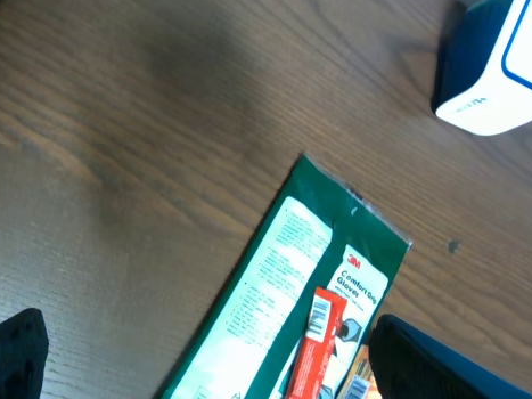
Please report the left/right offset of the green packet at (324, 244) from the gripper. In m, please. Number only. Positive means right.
0.095
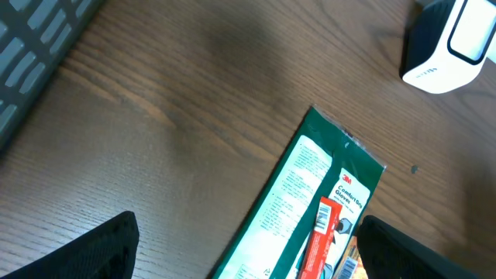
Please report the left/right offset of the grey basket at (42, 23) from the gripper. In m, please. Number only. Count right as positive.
-0.131
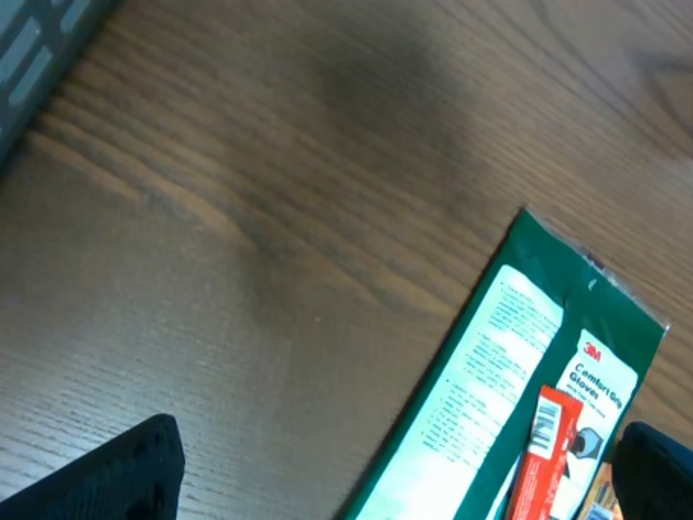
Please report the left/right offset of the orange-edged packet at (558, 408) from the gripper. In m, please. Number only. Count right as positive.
0.097
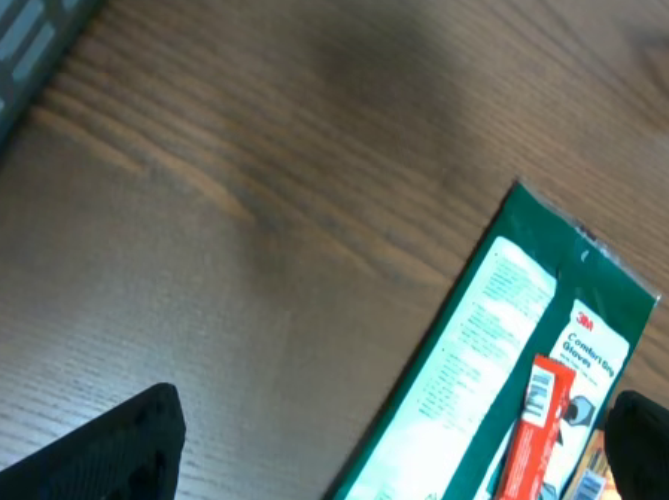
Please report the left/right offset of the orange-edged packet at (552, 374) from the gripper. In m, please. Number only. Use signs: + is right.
0.097
